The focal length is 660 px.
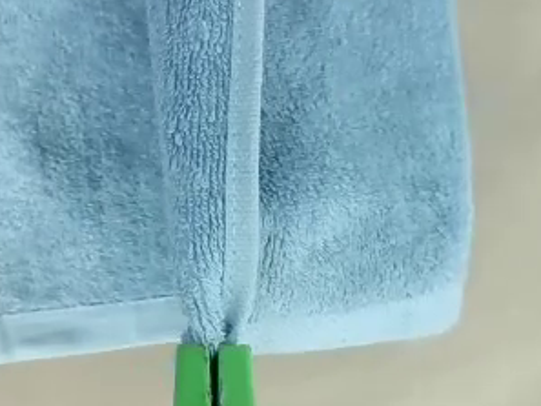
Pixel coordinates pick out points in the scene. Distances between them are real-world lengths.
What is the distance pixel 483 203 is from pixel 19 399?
0.647 ft

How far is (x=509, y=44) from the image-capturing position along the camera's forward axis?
0.826 feet

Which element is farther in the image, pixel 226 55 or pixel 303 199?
pixel 303 199

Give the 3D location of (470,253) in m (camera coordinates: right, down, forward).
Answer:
(0.083, 0.021, 0.266)

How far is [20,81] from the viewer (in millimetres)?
200

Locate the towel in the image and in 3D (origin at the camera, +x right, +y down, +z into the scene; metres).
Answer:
[201,55], at (-0.016, -0.035, 0.154)

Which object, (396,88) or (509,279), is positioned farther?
(509,279)

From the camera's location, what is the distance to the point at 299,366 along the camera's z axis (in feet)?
0.833

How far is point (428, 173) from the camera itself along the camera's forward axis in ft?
0.822

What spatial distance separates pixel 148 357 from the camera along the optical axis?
0.767 feet

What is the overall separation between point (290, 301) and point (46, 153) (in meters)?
0.102

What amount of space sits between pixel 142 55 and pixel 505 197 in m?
0.158

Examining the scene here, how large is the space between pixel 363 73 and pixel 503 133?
0.070m

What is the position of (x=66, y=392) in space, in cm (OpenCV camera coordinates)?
(-7.4, 7.0, 22.7)

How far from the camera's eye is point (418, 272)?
0.847 feet

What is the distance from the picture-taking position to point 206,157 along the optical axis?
0.504ft

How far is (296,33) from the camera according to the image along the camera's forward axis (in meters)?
0.222
